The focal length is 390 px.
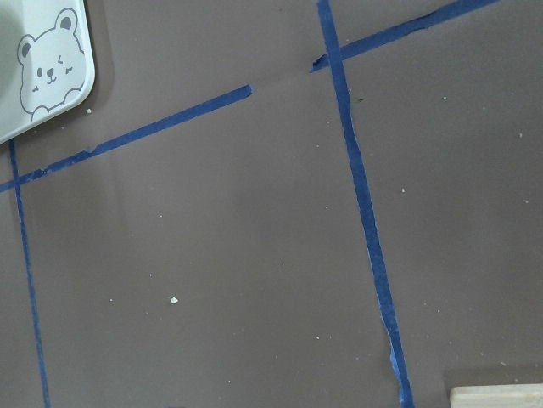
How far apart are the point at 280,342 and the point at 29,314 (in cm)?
32.1

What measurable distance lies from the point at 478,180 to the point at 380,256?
0.266 ft

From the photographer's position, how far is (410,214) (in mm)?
270

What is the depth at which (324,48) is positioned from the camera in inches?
11.64

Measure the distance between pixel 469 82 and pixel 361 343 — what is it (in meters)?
0.193

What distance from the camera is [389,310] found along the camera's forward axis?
0.276m

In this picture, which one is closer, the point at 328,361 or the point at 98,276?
the point at 328,361

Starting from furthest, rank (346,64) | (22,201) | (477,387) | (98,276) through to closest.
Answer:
(22,201)
(98,276)
(346,64)
(477,387)

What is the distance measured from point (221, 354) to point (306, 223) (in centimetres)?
13.8

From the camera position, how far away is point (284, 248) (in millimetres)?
311

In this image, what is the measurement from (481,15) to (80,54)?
1.215ft

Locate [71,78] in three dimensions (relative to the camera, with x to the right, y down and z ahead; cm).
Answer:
(-21.2, -13.1, 41.3)

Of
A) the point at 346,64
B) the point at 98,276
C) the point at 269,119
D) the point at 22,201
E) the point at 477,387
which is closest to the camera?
the point at 477,387

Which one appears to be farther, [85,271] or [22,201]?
[22,201]

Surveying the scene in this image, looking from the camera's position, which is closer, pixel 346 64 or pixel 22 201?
pixel 346 64

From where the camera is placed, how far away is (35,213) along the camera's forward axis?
447mm

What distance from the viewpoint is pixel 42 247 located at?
17.36 inches

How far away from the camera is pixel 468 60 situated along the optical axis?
25.3 centimetres

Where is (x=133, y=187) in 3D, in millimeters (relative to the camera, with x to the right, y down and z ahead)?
(-135, -15, 381)

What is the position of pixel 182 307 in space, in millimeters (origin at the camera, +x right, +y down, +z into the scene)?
(-81, 94, 355)

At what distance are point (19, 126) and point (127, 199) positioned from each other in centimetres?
18.3

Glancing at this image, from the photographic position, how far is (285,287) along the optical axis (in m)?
0.311

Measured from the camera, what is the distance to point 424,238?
266 mm
